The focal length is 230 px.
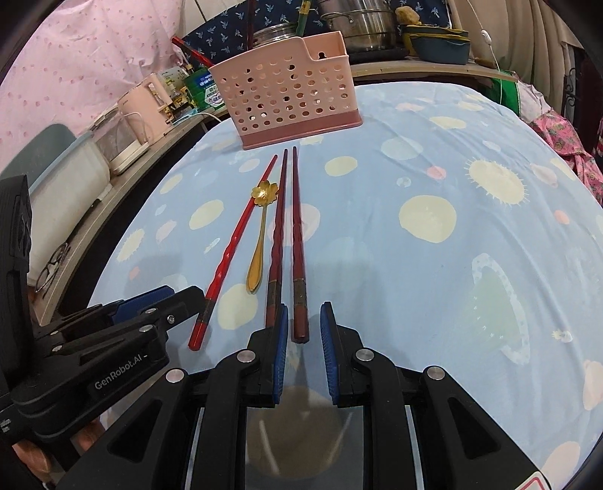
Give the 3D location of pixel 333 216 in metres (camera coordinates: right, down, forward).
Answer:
(0.024, -0.029, 0.182)

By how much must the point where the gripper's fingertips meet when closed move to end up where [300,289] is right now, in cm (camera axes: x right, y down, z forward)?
(-0.3, -1.4, 1.7)

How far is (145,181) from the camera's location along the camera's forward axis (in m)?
0.490

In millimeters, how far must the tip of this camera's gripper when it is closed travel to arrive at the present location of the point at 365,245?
64

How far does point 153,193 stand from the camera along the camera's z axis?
0.364m

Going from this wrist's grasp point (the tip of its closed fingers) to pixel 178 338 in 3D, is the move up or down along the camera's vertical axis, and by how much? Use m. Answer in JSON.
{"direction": "down", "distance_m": 0.028}

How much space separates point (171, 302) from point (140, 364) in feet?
0.195

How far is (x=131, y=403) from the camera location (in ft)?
0.392

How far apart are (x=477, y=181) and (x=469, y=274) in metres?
0.100

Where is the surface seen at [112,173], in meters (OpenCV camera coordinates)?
(-0.655, -0.274, 0.565)

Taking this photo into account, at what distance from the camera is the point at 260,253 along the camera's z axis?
0.179 m

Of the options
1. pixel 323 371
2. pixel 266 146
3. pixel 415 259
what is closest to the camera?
pixel 323 371

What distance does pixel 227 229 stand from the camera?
21.5 centimetres

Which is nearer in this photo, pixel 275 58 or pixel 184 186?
pixel 275 58

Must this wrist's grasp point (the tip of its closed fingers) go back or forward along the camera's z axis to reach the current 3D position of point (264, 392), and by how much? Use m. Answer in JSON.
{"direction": "back", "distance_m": 0.067}

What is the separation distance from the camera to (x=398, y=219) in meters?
0.161

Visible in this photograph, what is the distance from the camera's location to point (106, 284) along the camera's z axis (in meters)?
0.240

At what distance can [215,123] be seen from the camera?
706mm

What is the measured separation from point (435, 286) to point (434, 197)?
0.081 m

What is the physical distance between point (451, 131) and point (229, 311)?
30.7 centimetres

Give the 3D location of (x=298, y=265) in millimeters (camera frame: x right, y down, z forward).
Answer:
(-3, 8, 159)

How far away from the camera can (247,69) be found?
228mm

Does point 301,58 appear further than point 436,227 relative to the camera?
Yes

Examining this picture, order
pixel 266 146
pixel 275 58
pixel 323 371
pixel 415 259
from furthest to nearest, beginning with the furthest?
pixel 266 146 > pixel 275 58 > pixel 415 259 > pixel 323 371

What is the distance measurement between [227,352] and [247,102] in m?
0.310

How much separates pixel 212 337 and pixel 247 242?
0.084 metres

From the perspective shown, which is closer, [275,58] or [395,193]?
[395,193]
